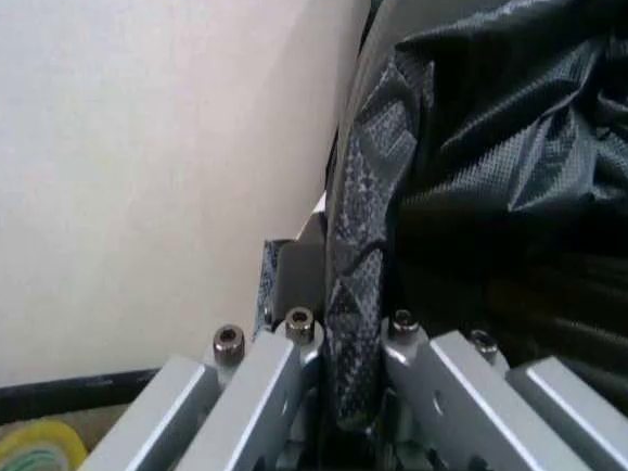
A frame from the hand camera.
Checking: how far is the surface at (532, 166) from my camera right now?
Answer:
13.5 centimetres.
In this picture, how far from the camera is the surface at (65, 34)?
Answer:
25.8 centimetres.
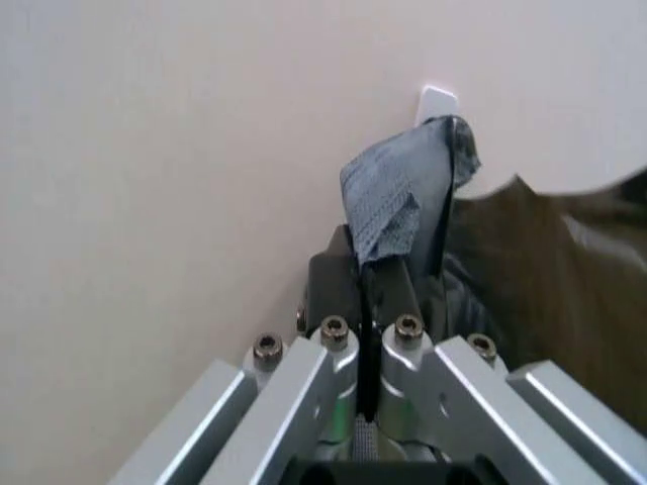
Checking: how far is the surface at (617, 148) from my camera right now?
Answer:
47.5 centimetres.
In this picture, how far from the camera is the surface at (48, 337)?
Answer:
34.0 centimetres.
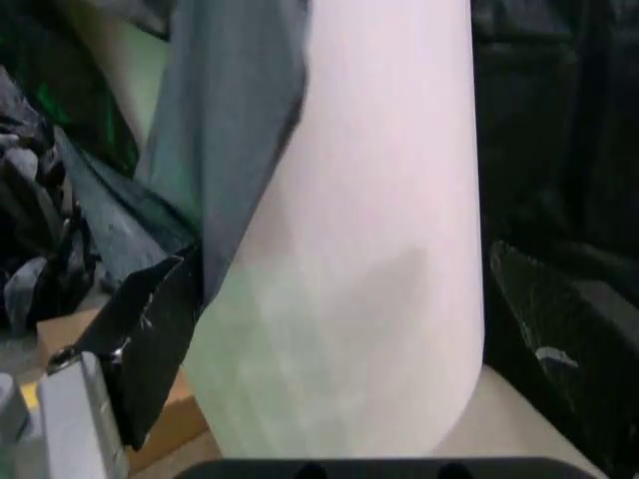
Checking: how far is the surface at (511, 93) from my camera right now?
Answer:
27.5 centimetres.
In this picture, how far from the camera is the surface at (169, 421)?
Answer:
45.8 centimetres.
